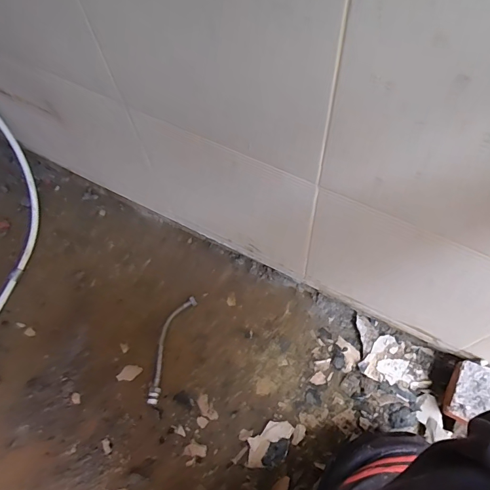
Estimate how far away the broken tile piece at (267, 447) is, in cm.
73.2
